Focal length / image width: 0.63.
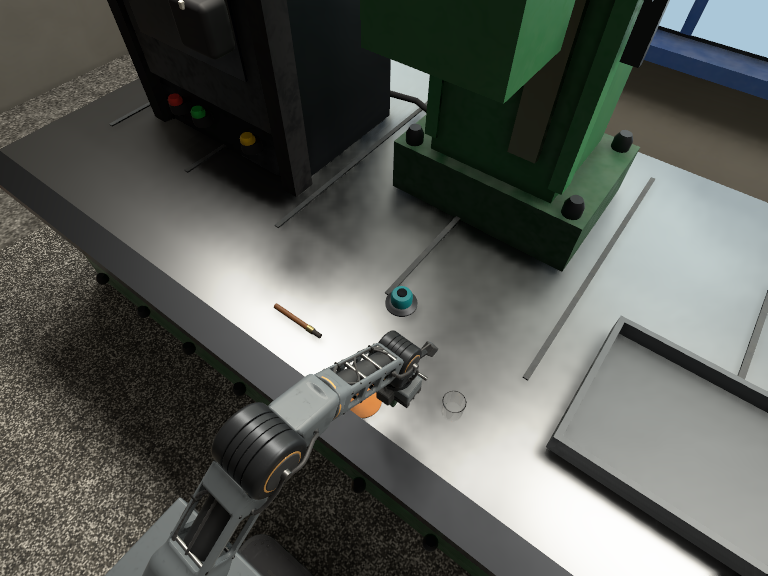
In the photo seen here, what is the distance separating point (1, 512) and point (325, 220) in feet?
5.303

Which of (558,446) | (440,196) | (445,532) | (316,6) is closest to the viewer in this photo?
(445,532)

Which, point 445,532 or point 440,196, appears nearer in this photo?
point 445,532

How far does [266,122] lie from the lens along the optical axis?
1.480 metres

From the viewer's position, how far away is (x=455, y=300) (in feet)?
4.533

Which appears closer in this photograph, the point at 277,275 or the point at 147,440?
the point at 277,275

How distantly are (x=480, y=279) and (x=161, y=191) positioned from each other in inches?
42.83

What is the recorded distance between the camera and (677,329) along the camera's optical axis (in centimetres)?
132.9

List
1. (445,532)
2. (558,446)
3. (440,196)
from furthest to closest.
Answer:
(440,196)
(558,446)
(445,532)

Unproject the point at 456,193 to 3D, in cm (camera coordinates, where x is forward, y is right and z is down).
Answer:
(150.4, 22.2, -28.9)

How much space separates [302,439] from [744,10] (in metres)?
2.570

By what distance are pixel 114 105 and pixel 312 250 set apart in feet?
3.714

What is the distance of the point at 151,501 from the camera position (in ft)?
5.996

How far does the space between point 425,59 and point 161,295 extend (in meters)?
0.931

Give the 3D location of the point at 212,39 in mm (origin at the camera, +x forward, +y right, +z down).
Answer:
(1153, -403, -584)

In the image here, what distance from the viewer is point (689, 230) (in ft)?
5.090

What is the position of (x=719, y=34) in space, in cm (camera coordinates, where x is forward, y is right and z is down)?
(218.6, 149.3, -112.8)

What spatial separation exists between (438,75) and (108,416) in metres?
1.921

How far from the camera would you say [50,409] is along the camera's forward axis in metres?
2.040

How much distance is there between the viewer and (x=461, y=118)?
4.459ft

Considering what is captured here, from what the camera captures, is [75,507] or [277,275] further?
[75,507]

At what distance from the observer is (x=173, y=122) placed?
6.142 feet

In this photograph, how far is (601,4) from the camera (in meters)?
0.971
